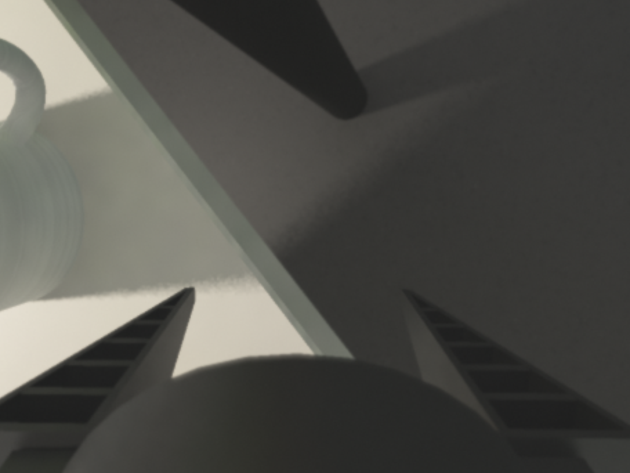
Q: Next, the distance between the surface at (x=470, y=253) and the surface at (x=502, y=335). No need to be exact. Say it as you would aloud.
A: Seven inches.
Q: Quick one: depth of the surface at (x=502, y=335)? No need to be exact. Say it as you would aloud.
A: Thirty-nine inches.
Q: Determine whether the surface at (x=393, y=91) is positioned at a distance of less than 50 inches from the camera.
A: Yes.
